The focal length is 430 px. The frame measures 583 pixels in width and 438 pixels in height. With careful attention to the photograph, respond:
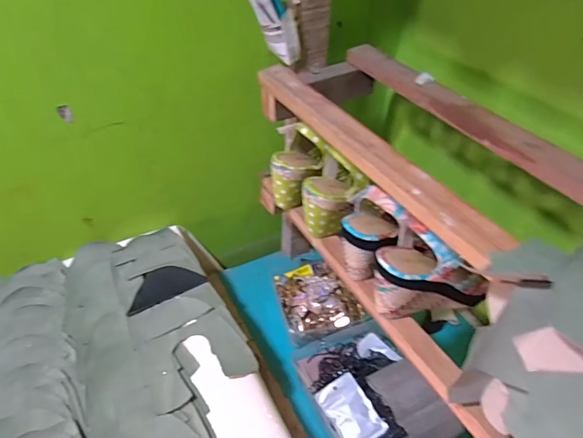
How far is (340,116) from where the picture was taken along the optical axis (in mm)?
559

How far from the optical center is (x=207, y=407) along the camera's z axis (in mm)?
576

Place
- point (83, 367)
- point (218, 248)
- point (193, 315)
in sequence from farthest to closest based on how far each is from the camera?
point (218, 248) → point (193, 315) → point (83, 367)

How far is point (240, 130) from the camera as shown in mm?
797

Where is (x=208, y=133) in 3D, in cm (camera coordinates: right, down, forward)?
(-15.2, -15.3, 78.4)

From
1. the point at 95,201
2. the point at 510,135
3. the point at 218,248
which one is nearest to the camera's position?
the point at 510,135

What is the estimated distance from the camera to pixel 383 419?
64.2 centimetres

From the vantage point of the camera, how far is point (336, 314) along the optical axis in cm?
79.1

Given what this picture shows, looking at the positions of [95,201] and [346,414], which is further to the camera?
[95,201]

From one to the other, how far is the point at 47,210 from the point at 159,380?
360 mm

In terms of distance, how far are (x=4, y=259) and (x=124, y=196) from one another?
0.767 feet

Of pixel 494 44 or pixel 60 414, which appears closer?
pixel 60 414

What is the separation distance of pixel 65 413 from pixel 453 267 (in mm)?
530

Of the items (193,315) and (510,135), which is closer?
(510,135)

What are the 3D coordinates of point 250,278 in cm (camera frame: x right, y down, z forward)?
(-9.3, 13.3, 95.1)

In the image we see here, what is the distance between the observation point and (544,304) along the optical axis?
0.321 metres

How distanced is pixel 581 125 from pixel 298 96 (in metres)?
0.392

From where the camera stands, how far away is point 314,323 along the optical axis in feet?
2.585

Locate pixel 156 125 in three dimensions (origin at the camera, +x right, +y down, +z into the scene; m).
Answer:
(-0.236, -0.160, 0.746)

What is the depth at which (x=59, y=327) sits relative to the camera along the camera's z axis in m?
0.655

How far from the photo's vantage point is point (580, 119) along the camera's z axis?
2.101 feet

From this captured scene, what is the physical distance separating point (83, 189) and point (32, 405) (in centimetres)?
35.7

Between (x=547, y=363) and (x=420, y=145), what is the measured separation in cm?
63.1
